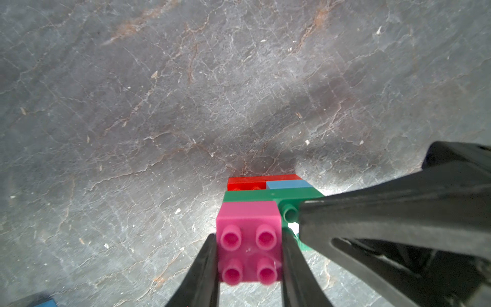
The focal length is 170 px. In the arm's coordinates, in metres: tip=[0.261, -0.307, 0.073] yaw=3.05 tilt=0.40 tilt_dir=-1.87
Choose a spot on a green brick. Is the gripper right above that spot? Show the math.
Green brick: at (271, 195)
Spot straight below the gripper: (247, 246)
Offset right in the image ≈ 0.016 m
Offset up in the image ≈ 0.023 m
Image right, in the arm's axes = (cos(yaw), sin(yaw)) = (cos(3.05), sin(3.05)) = (-0.996, 0.091)
Image up, in the arm's axes = (-sin(yaw), cos(yaw)) = (-0.091, -0.996)
Move = offset right · image right + offset up · image up = 0.016 · (-0.996, 0.091) + 0.023 · (-0.091, -0.996) = (-0.018, -0.021) m
Target = tip + move = (0.261, -0.307) + (-0.018, -0.021) = (0.243, -0.328) m
Length of the move = √((-0.018)² + (-0.021)²) = 0.028 m
Lined up (within 0.02 m)? 0.028 ≥ 0.02, so no
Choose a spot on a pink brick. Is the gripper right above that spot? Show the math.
Pink brick: at (248, 220)
Spot straight below the gripper: (247, 246)
Offset right in the image ≈ -0.001 m
Offset up in the image ≈ 0.020 m
Image right, in the arm's axes = (cos(yaw), sin(yaw)) = (cos(3.05), sin(3.05)) = (-0.996, 0.091)
Image up, in the arm's axes = (-sin(yaw), cos(yaw)) = (-0.091, -0.996)
Move = offset right · image right + offset up · image up = -0.001 · (-0.996, 0.091) + 0.020 · (-0.091, -0.996) = (-0.001, -0.020) m
Target = tip + move = (0.261, -0.307) + (-0.001, -0.020) = (0.260, -0.327) m
Length of the move = √((-0.001)² + (-0.020)²) = 0.02002 m
Lined up (within 0.02 m)? 0.02002 ≥ 0.02, so no
